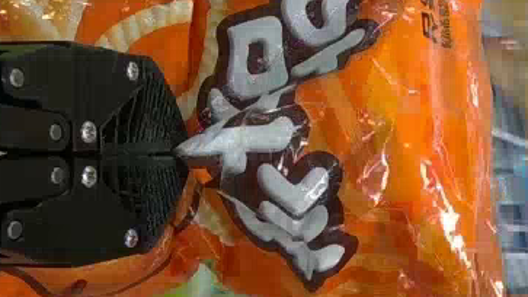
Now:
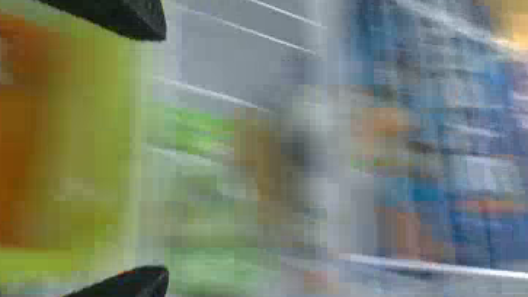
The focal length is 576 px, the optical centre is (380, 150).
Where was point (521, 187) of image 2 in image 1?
out of view
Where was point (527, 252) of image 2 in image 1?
out of view
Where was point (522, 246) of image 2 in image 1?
out of view
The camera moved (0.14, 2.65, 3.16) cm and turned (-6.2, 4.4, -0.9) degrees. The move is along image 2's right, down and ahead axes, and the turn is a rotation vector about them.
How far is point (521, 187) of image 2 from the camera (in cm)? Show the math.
In image 1: out of view, so can't triangulate
Estimated depth ~ 41.0 cm
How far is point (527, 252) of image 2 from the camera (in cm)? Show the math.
In image 1: out of view, so can't triangulate
Estimated depth ~ 39.9 cm
